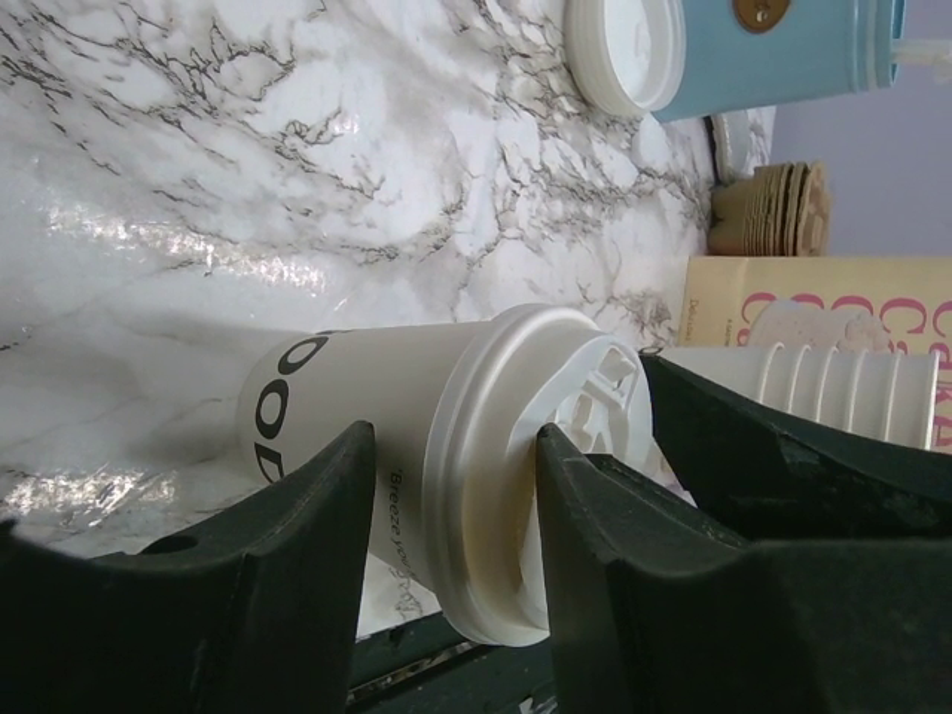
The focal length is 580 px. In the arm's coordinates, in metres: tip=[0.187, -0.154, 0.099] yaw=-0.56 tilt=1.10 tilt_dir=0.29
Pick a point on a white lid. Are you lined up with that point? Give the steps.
White lid: at (626, 45)
Where the gripper would land if lowered straight down: (269, 398)
Gap right in the picture ≈ 0.247 m
Gap up in the picture ≈ 0.184 m
Picture right, in the arm's axes = (cos(yaw), sin(yaw)) = (cos(-0.56), sin(-0.56)) = (0.847, -0.531)
Picture up, in the arm's axes = (-sin(yaw), cos(yaw)) = (0.531, 0.847)
Move = gap right × picture right + gap up × picture up = 0.247 × (0.847, -0.531) + 0.184 × (0.531, 0.847) = (0.307, 0.025) m
New position = tip + move = (0.187, -0.154) + (0.307, 0.025) = (0.494, -0.129) m
Length of the move = √(0.307² + 0.025²) = 0.308 m
Lined up (within 0.02 m)? 0.308 ≥ 0.02, so no
